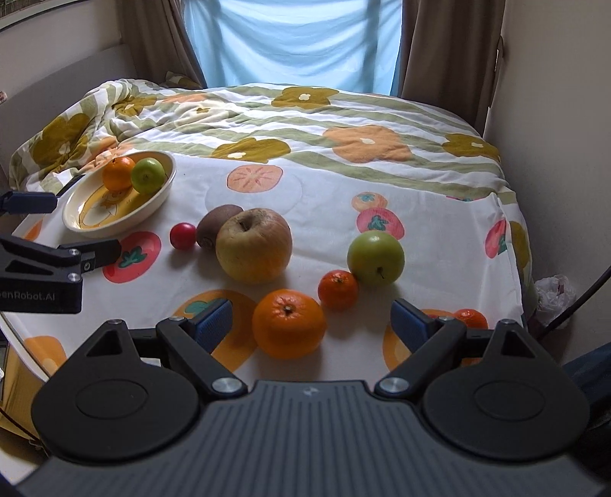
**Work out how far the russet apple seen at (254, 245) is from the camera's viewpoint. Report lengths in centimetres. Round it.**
Approximately 24 cm.

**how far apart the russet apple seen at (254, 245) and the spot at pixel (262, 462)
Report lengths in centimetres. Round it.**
Around 21 cm, point to point.

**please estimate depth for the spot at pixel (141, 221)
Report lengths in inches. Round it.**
The depth is 13 in.

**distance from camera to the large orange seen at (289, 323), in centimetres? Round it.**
About 20 cm.

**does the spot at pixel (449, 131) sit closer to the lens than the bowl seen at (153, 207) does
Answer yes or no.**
No.

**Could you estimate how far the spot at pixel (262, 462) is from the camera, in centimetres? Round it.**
Roughly 4 cm from the viewpoint.

